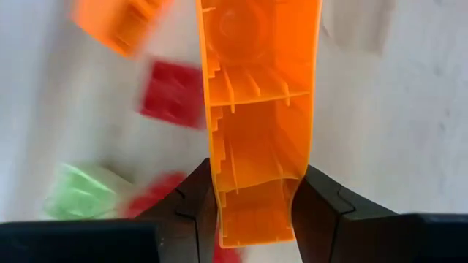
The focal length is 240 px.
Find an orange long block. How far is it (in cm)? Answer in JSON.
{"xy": [259, 33], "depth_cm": 11.0}
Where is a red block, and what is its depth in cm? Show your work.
Pixel: (172, 99)
Edge pixels: (170, 122), (183, 66)
Apparent span = √((183 - 170)² + (122 - 66)²) = 57 px
Real span ≈ 2.9 cm
Distance from the camera = focal length × real span / apparent span = 240 × 2.9 / 57 = 12.2 cm
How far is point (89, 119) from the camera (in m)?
0.15
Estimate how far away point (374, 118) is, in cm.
12.0
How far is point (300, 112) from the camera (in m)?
0.08
